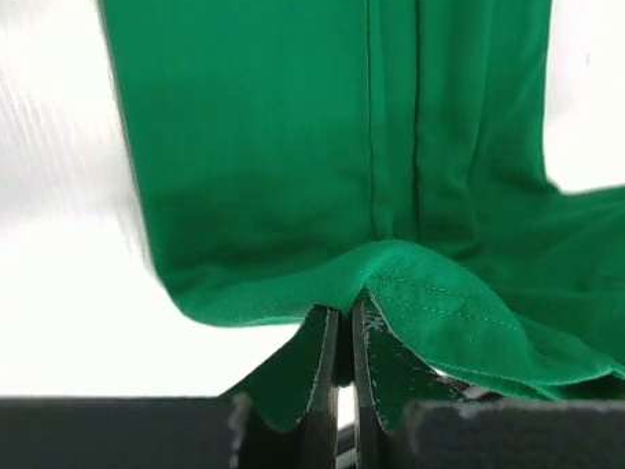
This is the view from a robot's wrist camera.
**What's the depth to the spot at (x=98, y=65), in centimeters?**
The spot at (x=98, y=65) sits about 20 centimeters away.

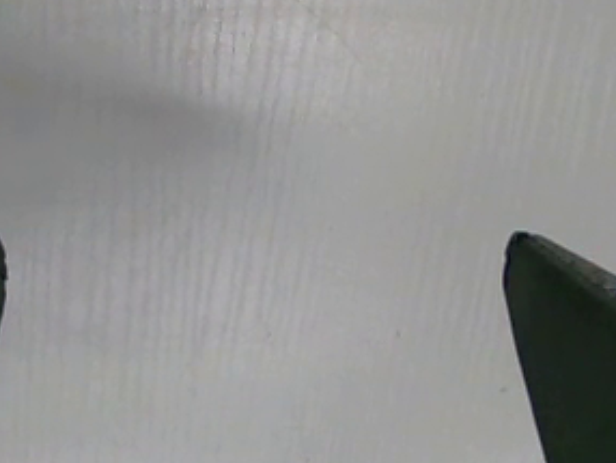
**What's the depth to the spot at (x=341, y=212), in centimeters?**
The spot at (x=341, y=212) sits about 23 centimeters away.

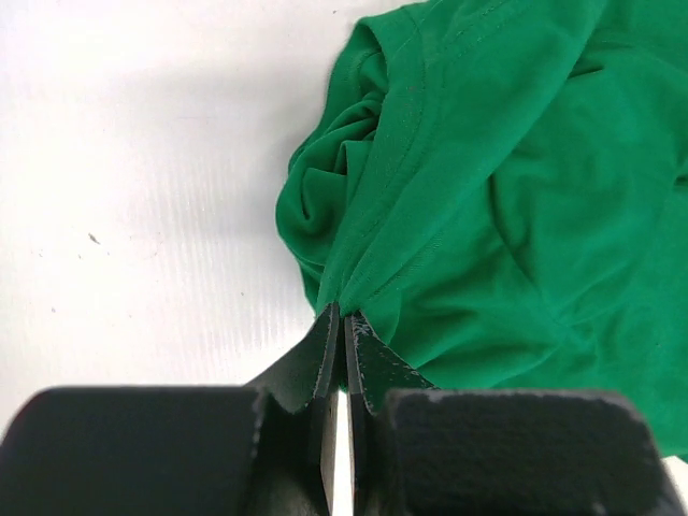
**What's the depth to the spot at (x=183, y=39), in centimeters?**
The spot at (x=183, y=39) sits about 21 centimeters away.

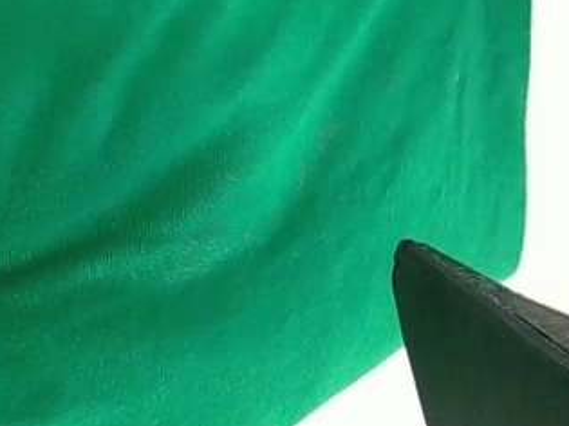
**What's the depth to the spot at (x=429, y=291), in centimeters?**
The spot at (x=429, y=291) sits about 13 centimeters away.

